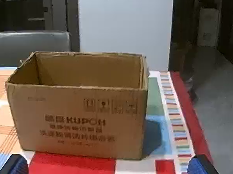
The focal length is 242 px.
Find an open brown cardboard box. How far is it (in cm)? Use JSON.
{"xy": [79, 121], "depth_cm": 39.0}
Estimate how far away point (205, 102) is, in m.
2.035
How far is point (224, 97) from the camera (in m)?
2.110
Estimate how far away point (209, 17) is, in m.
3.311
